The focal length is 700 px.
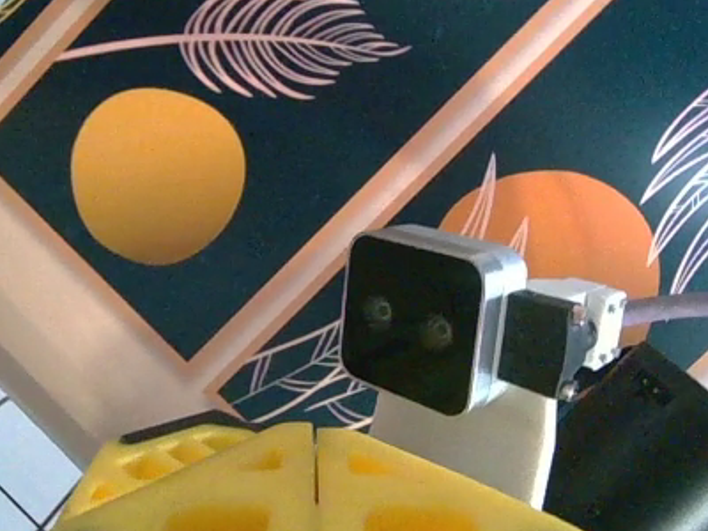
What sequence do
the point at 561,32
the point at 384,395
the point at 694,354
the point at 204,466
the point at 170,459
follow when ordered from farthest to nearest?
1. the point at 694,354
2. the point at 561,32
3. the point at 384,395
4. the point at 170,459
5. the point at 204,466

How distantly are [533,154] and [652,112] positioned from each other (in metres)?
0.12

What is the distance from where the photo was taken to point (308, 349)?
714 mm

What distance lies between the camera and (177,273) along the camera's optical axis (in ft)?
2.30

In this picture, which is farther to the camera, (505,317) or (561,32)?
(561,32)

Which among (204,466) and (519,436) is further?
(519,436)

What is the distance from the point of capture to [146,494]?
7.3cm

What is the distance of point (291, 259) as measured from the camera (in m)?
0.70

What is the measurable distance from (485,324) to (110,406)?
63.1 cm

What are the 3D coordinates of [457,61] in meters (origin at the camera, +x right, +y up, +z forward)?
(0.099, 0.196, 0.666)

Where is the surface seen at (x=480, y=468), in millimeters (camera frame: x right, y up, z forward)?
(32, -52, 188)

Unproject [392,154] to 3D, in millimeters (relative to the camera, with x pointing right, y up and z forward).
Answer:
(37, 108, 681)

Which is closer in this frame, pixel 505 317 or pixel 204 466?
pixel 204 466

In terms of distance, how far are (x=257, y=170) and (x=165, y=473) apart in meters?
0.55

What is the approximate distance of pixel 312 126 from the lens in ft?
2.22

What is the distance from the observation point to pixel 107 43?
66.2 cm

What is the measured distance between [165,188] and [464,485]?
2.131 feet

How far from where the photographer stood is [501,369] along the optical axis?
18.0cm

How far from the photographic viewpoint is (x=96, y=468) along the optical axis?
0.15 m

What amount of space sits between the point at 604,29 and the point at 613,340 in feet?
1.79

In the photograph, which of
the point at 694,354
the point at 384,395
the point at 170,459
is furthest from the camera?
the point at 694,354

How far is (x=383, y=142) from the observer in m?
0.68

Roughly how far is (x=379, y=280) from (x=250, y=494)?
117 millimetres
